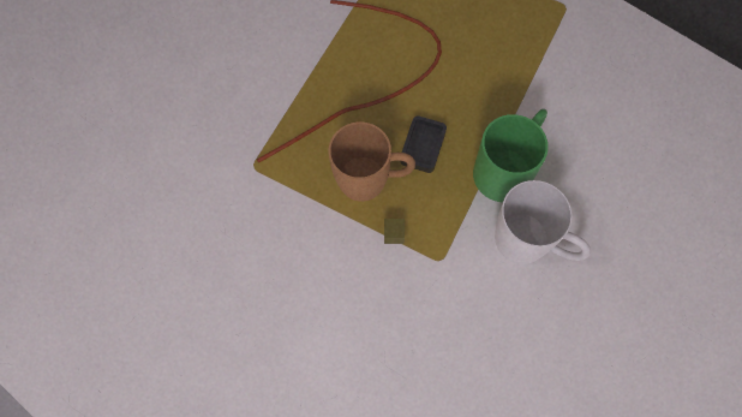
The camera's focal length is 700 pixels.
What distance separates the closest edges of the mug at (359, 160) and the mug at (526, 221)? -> roughly 11.8 centimeters
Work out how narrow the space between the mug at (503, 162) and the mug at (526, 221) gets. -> roughly 0.9 centimeters
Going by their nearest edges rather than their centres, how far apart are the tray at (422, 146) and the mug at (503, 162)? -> roughly 4.9 centimeters
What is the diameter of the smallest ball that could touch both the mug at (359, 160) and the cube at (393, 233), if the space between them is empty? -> roughly 3.4 centimeters
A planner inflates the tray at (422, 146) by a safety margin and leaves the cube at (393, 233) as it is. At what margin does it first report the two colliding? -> roughly 7.8 centimeters
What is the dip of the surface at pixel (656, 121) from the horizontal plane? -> roughly 0°
